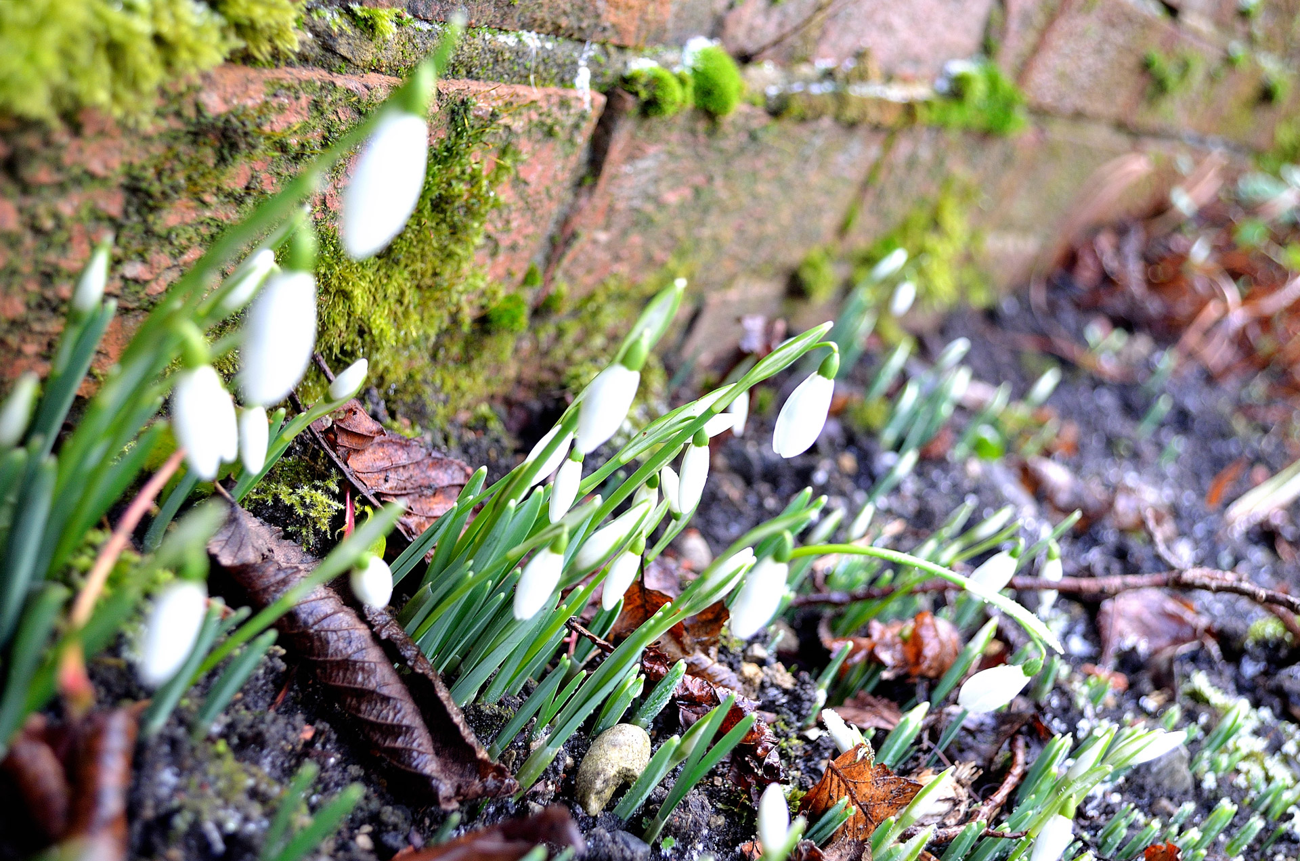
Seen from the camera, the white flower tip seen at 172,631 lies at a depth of 7.4 inches.
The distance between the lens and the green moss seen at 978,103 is 19.9 inches.
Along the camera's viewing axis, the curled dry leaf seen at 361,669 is 9.5 inches out.
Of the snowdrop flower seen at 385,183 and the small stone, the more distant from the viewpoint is the small stone.
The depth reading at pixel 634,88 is 13.4 inches.
